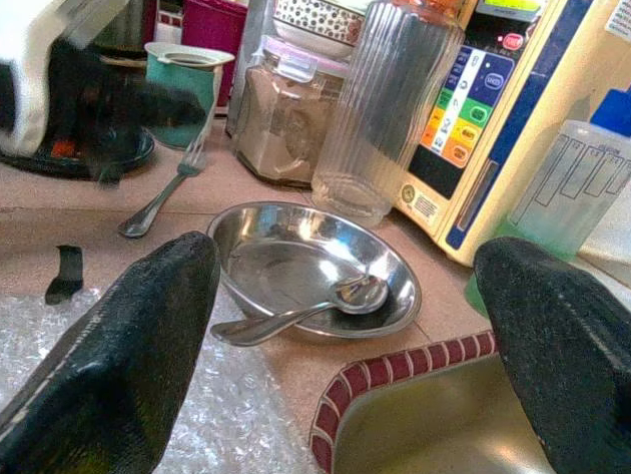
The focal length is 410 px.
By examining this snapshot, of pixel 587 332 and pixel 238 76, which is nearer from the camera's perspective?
pixel 587 332

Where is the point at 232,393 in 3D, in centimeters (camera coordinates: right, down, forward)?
(-3.9, 7.3, 18.7)

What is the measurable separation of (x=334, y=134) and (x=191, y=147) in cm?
17.0

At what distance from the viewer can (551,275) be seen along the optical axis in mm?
73

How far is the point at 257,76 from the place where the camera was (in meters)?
0.43

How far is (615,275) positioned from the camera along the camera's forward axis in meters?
0.41

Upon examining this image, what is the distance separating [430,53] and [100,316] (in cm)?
36.4

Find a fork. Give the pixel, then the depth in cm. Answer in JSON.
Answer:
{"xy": [162, 192], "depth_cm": 36.3}

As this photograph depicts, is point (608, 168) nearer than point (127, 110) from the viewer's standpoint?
No

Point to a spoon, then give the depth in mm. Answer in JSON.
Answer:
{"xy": [286, 318], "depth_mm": 223}

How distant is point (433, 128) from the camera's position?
1.304ft

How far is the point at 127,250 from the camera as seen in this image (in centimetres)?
28.0

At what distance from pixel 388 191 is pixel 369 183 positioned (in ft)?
0.07

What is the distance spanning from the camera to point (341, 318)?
0.27 metres

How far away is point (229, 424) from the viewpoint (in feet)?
0.57

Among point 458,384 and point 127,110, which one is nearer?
point 127,110

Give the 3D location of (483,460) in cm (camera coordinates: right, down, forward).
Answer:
(15.8, 21.0, 37.6)

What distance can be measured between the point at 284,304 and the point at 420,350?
10.2cm

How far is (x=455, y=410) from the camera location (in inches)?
13.27
